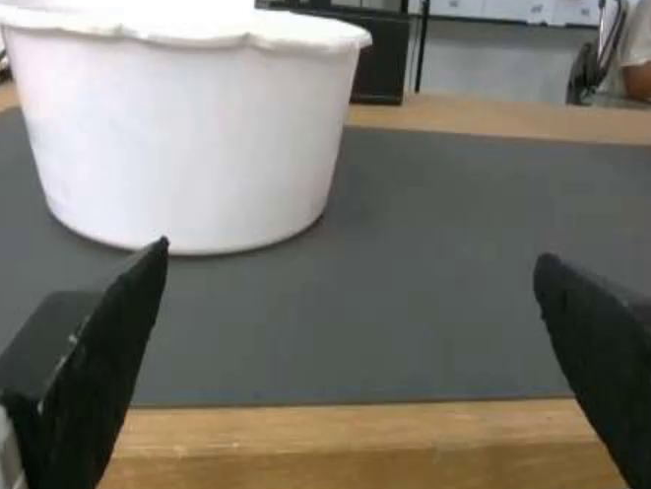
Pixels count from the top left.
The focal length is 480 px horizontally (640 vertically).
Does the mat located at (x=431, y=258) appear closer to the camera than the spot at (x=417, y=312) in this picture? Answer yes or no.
No.
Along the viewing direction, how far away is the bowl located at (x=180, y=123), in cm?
24.2 cm.
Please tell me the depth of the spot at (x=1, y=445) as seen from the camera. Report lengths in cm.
7.2 cm.
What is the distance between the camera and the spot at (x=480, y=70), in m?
3.141 m.
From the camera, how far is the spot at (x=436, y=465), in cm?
18.2 cm.
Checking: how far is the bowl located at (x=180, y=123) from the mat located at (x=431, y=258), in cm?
16.3 cm.
